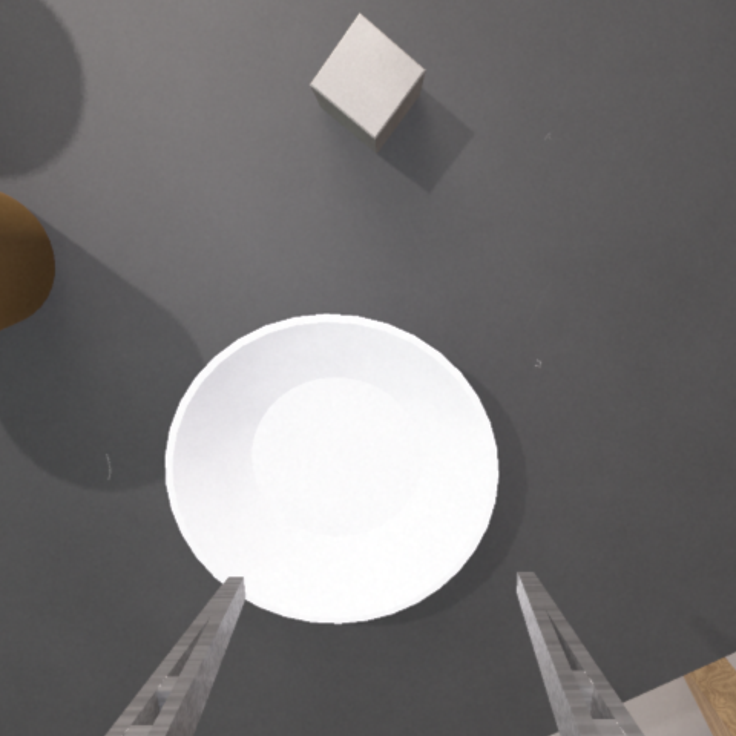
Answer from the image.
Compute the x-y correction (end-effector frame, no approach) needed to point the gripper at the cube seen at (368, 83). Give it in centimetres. Left 0.7 cm; up 13.4 cm.
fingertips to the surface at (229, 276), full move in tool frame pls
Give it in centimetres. Left 7.5 cm; up 5.9 cm; forward 13.4 cm.
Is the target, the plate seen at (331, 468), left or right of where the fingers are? Left.
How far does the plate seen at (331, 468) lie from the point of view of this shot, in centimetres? Approx. 24.8 cm.
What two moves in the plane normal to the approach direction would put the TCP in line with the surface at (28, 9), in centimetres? Left 15.1 cm; up 17.0 cm.
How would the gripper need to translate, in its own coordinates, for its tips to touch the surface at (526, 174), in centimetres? Right 6.2 cm; up 10.5 cm; forward 13.9 cm.
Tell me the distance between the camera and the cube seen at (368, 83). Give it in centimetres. Approx. 18.8 cm.
